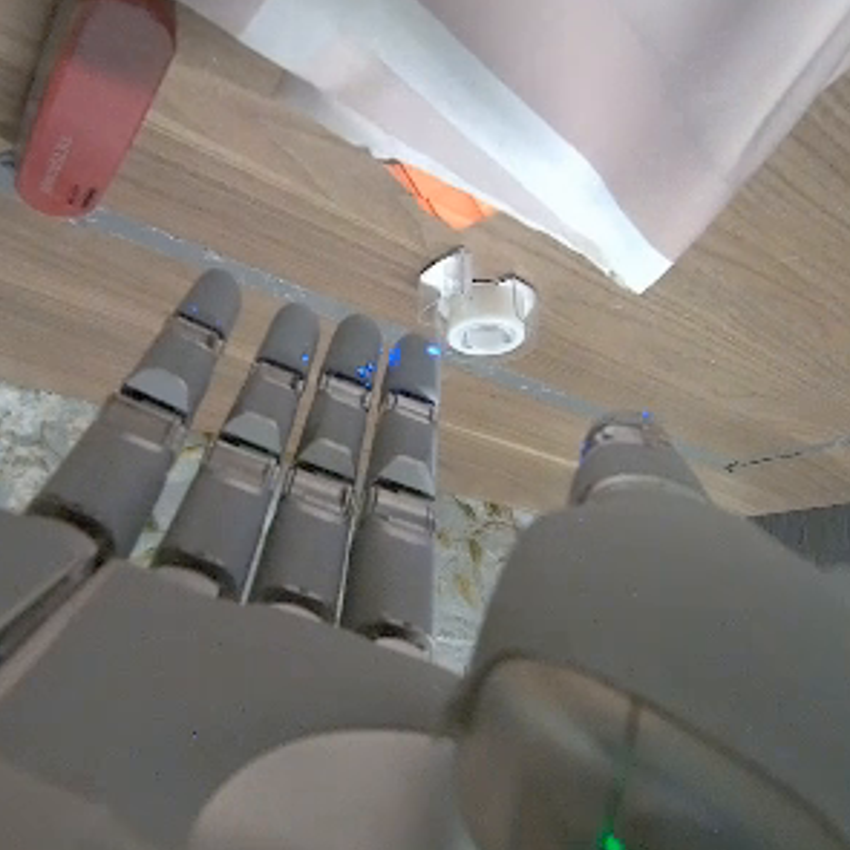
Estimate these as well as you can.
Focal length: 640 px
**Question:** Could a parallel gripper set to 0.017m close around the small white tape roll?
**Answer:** no

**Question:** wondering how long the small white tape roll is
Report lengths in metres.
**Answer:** 0.065m, roughly.

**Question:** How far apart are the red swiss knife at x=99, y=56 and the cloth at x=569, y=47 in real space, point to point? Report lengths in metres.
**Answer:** About 0.133m apart.

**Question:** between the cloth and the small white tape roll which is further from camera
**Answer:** The small white tape roll is the farther one.

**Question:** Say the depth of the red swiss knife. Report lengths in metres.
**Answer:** Around 0.190m.

